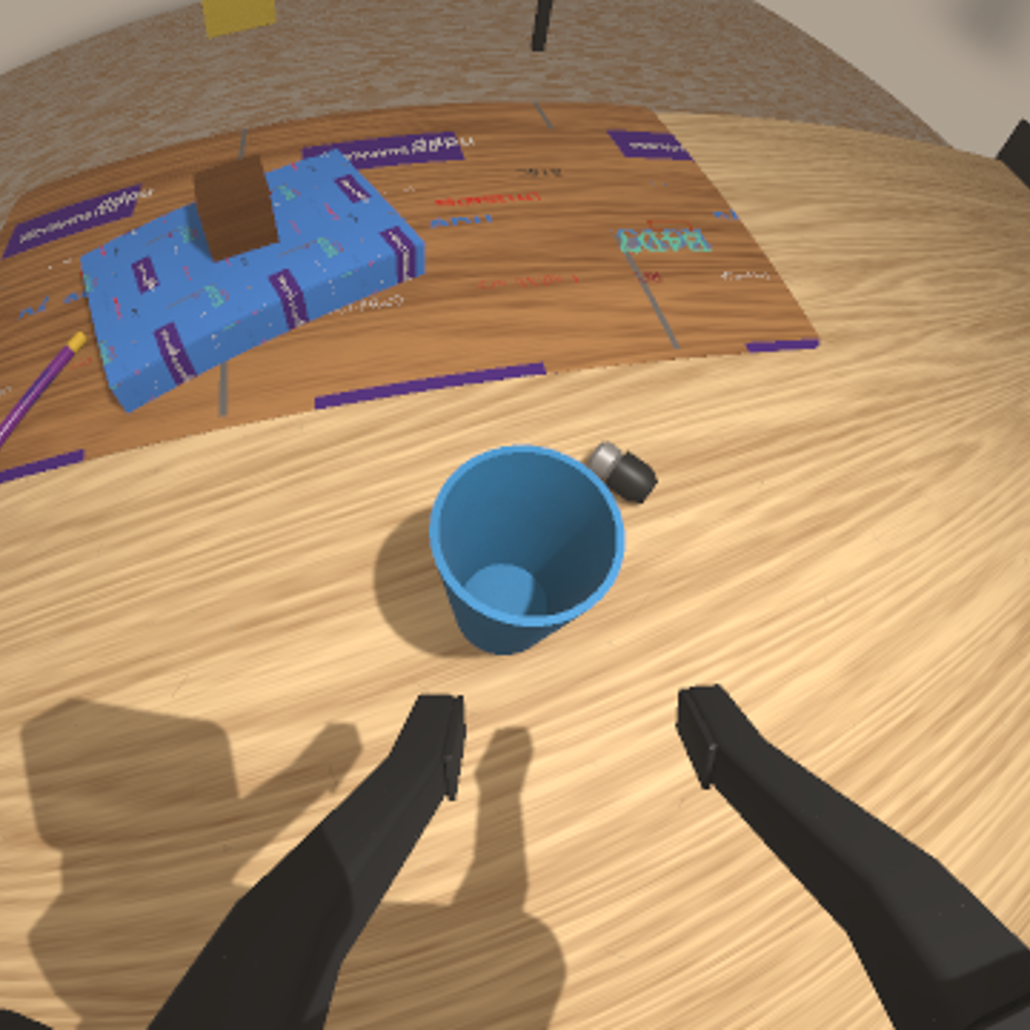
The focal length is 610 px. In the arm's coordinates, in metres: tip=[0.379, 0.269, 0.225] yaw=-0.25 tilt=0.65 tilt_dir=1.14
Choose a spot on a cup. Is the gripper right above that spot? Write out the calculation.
Cup: pixel (525, 545)
Spot straight below the gripper: (510, 747)
Error right in the image ≈ 0.004 m
Error up in the image ≈ 0.088 m
Image right, in the arm's axes = (cos(yaw), sin(yaw)) = (cos(-0.25), sin(-0.25)) = (0.969, -0.247)
Image up, in the arm's axes = (-sin(yaw), cos(yaw)) = (0.247, 0.969)
Move = error right × image right + error up × image up = 0.004 × (0.969, -0.247) + 0.088 × (0.247, 0.969) = (0.026, 0.084) m
New position = tip + move = (0.379, 0.269) + (0.026, 0.084) = (0.405, 0.353) m
Length of the move = √(0.026² + 0.084²) = 0.088 m
Lined up (within 0.02 m)? 0.088 ≥ 0.02, so no
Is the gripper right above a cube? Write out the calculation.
Cube: pixel (236, 207)
Spot straight below the gripper: (510, 747)
Error right in the image ≈ -0.170 m
Error up in the image ≈ 0.279 m
Image right, in the arm's axes = (cos(yaw), sin(yaw)) = (cos(-0.25), sin(-0.25)) = (0.969, -0.247)
Image up, in the arm's axes = (-sin(yaw), cos(yaw)) = (0.247, 0.969)
Move = error right × image right + error up × image up = -0.170 × (0.969, -0.247) + 0.279 × (0.247, 0.969) = (-0.096, 0.312) m
New position = tip + move = (0.379, 0.269) + (-0.096, 0.312) = (0.283, 0.581) m
Length of the move = √((-0.096)² + 0.312²) = 0.326 m
Lined up (within 0.02 m)? 0.326 ≥ 0.02, so no
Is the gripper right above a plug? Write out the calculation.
Plug: pixel (622, 473)
Spot straight below the gripper: (510, 747)
Error right in the image ≈ 0.055 m
Error up in the image ≈ 0.132 m
Image right, in the arm's axes = (cos(yaw), sin(yaw)) = (cos(-0.25), sin(-0.25)) = (0.969, -0.247)
Image up, in the arm's axes = (-sin(yaw), cos(yaw)) = (0.247, 0.969)
Move = error right × image right + error up × image up = 0.055 × (0.969, -0.247) + 0.132 × (0.247, 0.969) = (0.086, 0.114) m
New position = tip + move = (0.379, 0.269) + (0.086, 0.114) = (0.465, 0.383) m
Length of the move = √(0.086² + 0.114²) = 0.143 m
Lined up (within 0.02 m)? 0.143 ≥ 0.02, so no
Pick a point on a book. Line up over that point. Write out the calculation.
Book: pixel (244, 296)
Spot straight below the gripper: (510, 747)
Error right in the image ≈ -0.161 m
Error up in the image ≈ 0.238 m
Image right, in the arm's axes = (cos(yaw), sin(yaw)) = (cos(-0.25), sin(-0.25)) = (0.969, -0.247)
Image up, in the arm's axes = (-sin(yaw), cos(yaw)) = (0.247, 0.969)
Move = error right × image right + error up × image up = -0.161 × (0.969, -0.247) + 0.238 × (0.247, 0.969) = (-0.097, 0.270) m
New position = tip + move = (0.379, 0.269) + (-0.097, 0.270) = (0.282, 0.539) m
Length of the move = √((-0.097)² + 0.270²) = 0.287 m
Lined up before the move (within 0.02 m)? 0.287 ≥ 0.02, so no
